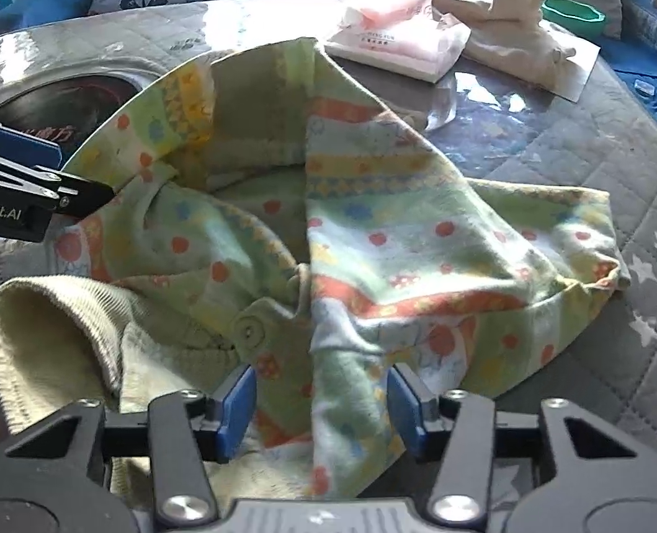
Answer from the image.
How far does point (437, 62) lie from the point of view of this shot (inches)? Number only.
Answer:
14
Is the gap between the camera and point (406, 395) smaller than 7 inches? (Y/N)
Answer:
Y.
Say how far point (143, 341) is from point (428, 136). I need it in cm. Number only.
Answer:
25
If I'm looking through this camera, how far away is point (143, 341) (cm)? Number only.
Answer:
17
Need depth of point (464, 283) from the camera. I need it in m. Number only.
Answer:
0.20
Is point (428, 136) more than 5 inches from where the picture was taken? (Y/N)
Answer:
Y.
